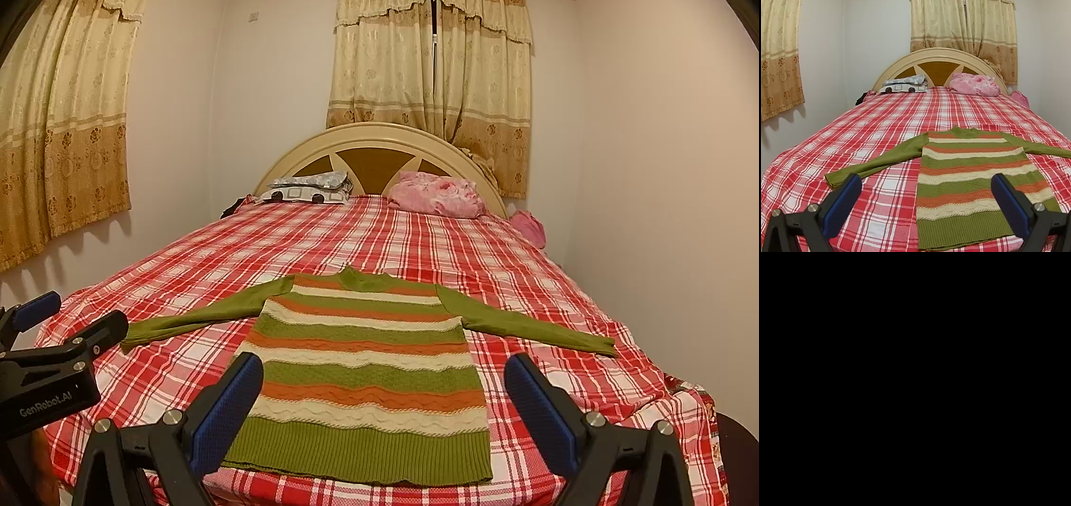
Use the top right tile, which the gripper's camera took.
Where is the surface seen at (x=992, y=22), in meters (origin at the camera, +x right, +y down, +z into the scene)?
(1.009, -1.411, 1.546)

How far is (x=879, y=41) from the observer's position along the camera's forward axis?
1.935m

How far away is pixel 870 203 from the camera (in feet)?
1.152

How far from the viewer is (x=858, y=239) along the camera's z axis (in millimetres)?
253

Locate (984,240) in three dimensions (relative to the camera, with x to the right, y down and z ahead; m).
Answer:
(0.138, 0.237, 0.230)

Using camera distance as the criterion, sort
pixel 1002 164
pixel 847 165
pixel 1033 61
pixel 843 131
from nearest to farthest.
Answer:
pixel 1002 164
pixel 847 165
pixel 843 131
pixel 1033 61

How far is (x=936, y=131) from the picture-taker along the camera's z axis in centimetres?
72.2

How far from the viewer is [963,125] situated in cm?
80.6

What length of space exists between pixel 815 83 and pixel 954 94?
1.658m

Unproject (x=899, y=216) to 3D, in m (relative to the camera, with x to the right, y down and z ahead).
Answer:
(-0.042, 0.216, 0.323)

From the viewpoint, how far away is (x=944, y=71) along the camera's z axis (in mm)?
1909

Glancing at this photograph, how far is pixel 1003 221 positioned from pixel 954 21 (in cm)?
213.9

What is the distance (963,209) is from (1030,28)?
8.288 feet

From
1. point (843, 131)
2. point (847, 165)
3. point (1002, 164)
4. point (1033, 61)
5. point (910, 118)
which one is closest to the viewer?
point (1002, 164)

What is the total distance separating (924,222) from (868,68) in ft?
7.266

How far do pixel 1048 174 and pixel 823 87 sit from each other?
2.252 metres

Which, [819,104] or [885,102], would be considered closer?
[885,102]

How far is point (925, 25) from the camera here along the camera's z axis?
1.728m

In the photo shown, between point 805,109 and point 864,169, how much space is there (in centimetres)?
151.9

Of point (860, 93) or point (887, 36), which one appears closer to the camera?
point (887, 36)

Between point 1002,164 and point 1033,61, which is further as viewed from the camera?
point 1033,61

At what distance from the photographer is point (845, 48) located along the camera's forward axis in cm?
202.7

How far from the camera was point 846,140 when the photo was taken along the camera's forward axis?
2.283 ft
